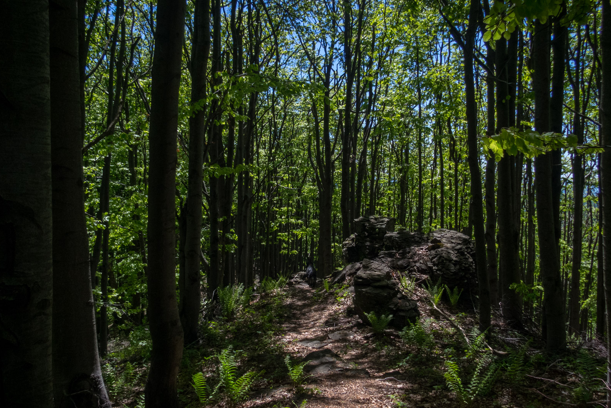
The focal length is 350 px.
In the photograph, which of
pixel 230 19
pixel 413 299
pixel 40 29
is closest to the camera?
pixel 40 29

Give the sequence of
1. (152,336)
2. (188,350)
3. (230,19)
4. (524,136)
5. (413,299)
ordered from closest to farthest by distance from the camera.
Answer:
(524,136) < (152,336) < (188,350) < (413,299) < (230,19)

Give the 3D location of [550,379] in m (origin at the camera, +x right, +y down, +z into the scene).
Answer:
(2.90, 2.08, 4.17)

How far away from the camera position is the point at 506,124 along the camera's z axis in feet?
19.9

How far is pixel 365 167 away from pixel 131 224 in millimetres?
13438

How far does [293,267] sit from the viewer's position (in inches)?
1628

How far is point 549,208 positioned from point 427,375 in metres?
2.95

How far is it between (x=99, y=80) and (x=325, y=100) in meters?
6.98

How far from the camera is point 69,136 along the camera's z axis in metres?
2.75

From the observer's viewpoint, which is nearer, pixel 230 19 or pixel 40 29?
pixel 40 29

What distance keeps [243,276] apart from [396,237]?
5.83 m

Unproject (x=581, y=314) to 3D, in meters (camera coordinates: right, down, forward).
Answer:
(21.83, 8.80, 27.98)

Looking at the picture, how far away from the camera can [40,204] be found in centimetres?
144

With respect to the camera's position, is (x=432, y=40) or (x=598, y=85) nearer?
(x=598, y=85)

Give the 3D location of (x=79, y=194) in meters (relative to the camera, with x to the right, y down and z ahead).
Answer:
(-1.83, -0.08, 2.82)

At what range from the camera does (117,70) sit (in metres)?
6.70

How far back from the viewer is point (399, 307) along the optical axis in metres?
7.35

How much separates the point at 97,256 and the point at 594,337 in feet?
41.2

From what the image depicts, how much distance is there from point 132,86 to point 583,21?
10995 millimetres

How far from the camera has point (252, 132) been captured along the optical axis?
1322cm

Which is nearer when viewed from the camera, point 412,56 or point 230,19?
point 230,19

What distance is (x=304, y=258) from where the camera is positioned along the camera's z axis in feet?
145

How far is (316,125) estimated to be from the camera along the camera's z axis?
46.9 ft
